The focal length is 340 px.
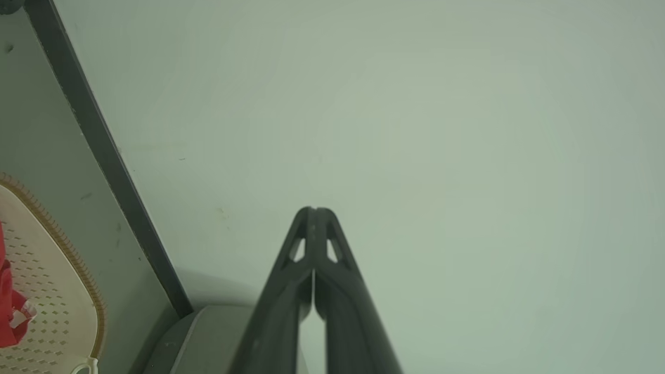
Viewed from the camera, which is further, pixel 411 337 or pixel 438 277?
pixel 411 337

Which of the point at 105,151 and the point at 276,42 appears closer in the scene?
the point at 276,42

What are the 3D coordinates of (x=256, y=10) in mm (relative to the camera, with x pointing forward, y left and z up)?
(498, 110, 259)

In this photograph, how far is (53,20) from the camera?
50.6 cm

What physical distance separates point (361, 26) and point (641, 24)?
15.24 inches

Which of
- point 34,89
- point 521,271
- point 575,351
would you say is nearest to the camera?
point 34,89

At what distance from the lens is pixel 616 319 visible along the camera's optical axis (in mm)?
780

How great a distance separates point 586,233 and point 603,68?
322 millimetres

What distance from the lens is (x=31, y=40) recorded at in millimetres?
507

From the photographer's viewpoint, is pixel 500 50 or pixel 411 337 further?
pixel 411 337

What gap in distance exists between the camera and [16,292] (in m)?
0.404

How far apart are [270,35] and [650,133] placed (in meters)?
0.626

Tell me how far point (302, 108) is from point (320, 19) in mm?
137

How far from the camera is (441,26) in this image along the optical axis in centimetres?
49.9

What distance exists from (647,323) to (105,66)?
4.143 ft

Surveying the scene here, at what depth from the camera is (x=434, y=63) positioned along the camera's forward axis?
526mm

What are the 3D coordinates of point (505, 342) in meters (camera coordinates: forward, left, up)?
(0.848, -0.444, -0.396)

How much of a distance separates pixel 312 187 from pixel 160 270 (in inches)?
17.57

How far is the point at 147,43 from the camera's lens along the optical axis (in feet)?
1.728

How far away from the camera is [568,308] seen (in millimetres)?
772

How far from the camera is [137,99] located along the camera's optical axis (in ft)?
1.885

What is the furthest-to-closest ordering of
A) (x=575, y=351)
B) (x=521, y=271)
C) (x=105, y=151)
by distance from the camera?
(x=575, y=351), (x=521, y=271), (x=105, y=151)

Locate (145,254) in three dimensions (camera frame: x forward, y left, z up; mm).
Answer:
(754, 435, -157)
